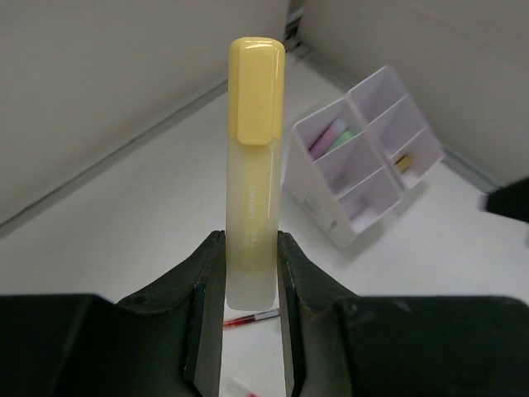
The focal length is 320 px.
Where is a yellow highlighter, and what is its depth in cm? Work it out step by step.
Pixel: (256, 82)
Edge pixels: (248, 310), (257, 37)
Size in the image = sqrt((257 - 248)**2 + (310 - 37)**2) = 273 px
Physical size ~ 10.9 cm
Depth = focal length * physical size / size in the image = 320 * 10.9 / 273 = 12.8 cm
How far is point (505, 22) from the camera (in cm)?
45.8
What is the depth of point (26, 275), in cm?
41.7
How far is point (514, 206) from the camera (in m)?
0.21
